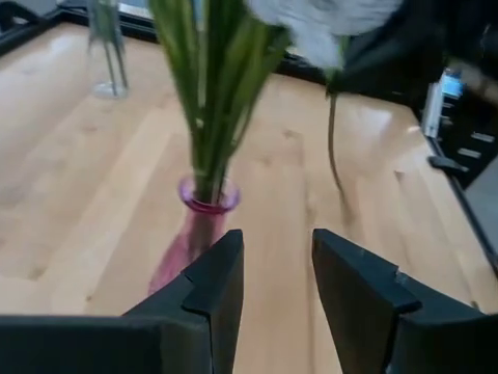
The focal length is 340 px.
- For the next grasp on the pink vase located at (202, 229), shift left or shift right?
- left
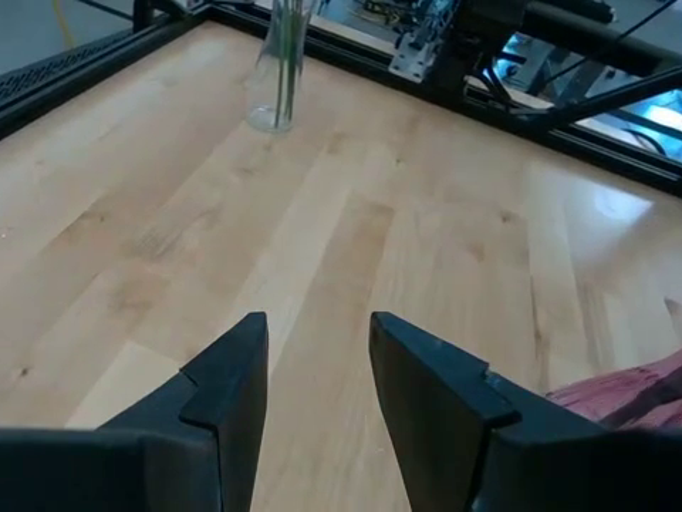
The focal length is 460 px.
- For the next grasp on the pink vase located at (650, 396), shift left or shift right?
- right
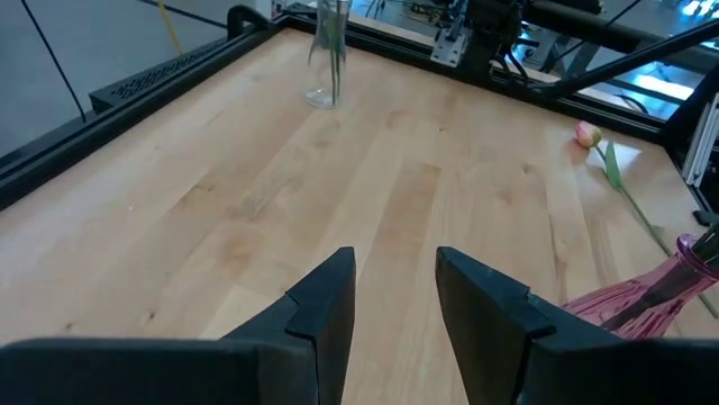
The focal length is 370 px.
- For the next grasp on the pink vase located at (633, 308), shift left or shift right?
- right
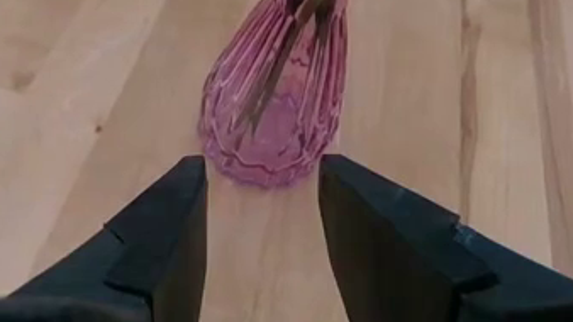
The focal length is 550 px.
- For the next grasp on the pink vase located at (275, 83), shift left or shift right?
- right
